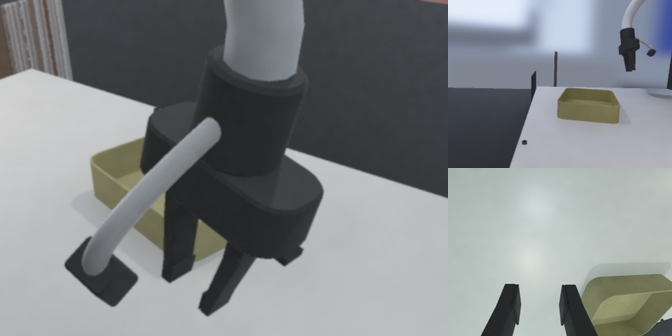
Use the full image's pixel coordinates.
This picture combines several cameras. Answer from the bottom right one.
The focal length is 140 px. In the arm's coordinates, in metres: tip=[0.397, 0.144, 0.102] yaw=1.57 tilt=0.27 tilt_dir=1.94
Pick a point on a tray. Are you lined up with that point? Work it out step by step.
Tray: at (630, 307)
Going straight down, the gripper lands at: (520, 231)
Offset right in the image ≈ 0.271 m
Offset up in the image ≈ -0.243 m
Image right, in the arm's axes = (cos(yaw), sin(yaw)) = (cos(1.57), sin(1.57)) = (0.001, 1.000)
Image up, in the arm's axes = (-sin(yaw), cos(yaw)) = (-1.000, 0.001)
Move = offset right × image right + offset up × image up = 0.271 × (0.001, 1.000) + (-0.243) × (-1.000, 0.001) = (0.243, 0.271) m
New position = tip + move = (0.397, 0.144) + (0.243, 0.271) = (0.640, 0.415) m
Distance to move = √(0.243² + 0.271²) = 0.364 m
Lined up (within 0.02 m)? 0.364 ≥ 0.02, so no
